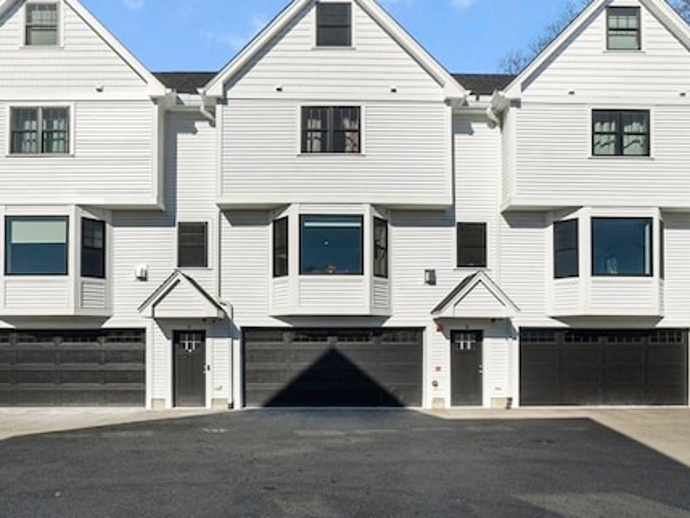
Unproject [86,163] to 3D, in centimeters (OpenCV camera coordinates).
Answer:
(-638, -236, 1523)

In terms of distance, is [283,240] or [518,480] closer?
[518,480]

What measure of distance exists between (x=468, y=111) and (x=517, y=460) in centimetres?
999

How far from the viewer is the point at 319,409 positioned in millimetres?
15408

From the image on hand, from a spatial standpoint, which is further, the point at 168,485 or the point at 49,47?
the point at 49,47

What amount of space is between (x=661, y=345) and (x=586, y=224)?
12.9ft

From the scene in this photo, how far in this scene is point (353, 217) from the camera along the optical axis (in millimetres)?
15399

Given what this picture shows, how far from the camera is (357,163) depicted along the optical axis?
15455mm

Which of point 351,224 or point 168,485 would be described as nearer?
point 168,485

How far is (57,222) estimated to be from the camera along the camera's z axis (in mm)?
15151

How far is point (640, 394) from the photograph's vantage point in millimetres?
16180

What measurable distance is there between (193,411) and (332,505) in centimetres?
906

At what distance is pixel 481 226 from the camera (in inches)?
644

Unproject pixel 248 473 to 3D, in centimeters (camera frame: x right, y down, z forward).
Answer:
(-132, 293, 839)

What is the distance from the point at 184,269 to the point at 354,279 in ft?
14.4

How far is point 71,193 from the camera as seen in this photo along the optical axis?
1515cm

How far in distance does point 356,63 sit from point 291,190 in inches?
144

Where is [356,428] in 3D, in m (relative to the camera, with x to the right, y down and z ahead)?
(0.22, 3.40, 12.39)

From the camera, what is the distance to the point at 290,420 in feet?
44.2

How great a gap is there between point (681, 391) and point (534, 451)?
8.31 metres

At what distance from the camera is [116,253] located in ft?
51.9
